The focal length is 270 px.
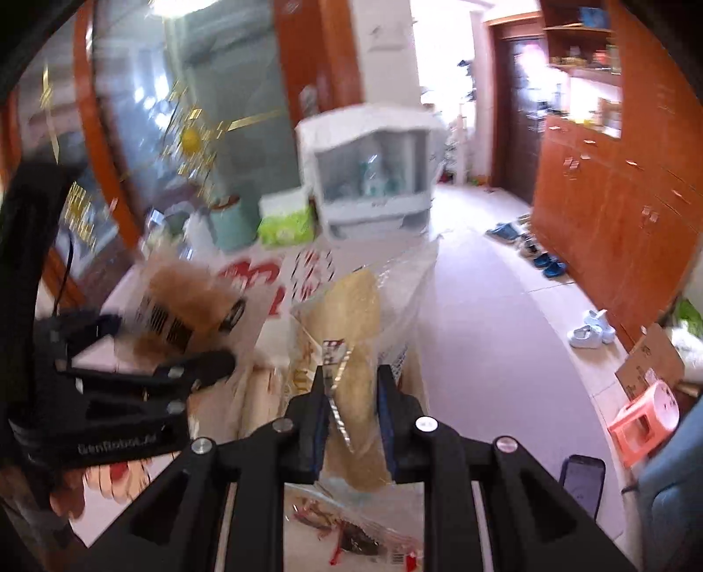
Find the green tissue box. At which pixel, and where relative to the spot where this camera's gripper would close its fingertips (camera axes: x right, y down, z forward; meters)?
(286, 219), offset (-0.163, -0.239, 0.491)

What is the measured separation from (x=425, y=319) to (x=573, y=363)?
267 millimetres

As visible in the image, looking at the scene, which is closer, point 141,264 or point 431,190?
point 431,190

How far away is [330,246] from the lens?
620mm

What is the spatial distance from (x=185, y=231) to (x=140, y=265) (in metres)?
0.23

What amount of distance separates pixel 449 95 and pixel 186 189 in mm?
3169

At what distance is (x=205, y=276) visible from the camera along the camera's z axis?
143 millimetres

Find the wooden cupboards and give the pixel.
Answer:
(615, 198)

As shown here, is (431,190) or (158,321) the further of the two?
(431,190)

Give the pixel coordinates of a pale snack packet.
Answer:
(351, 343)

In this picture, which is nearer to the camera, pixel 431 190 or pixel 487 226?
pixel 431 190

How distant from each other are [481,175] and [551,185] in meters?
1.48

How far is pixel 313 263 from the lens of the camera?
0.58 meters

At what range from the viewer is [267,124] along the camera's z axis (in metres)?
0.57

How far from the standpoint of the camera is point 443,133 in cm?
49.0

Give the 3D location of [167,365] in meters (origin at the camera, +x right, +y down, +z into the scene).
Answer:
(-0.088, 0.030, 0.103)

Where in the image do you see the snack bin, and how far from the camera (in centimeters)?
(263,396), 33.7 centimeters

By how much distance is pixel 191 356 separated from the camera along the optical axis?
121 millimetres

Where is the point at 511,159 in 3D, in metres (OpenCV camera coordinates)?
(1.787, -1.604, 2.315)

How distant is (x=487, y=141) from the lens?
2400 millimetres

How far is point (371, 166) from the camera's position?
0.50 m
